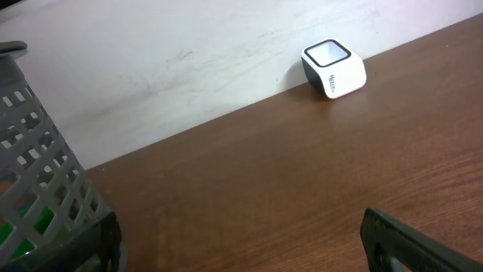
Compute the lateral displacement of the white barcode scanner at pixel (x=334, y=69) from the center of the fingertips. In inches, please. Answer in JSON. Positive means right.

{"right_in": 7.0}

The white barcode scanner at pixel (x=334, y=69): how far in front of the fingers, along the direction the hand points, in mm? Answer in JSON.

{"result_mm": 412}

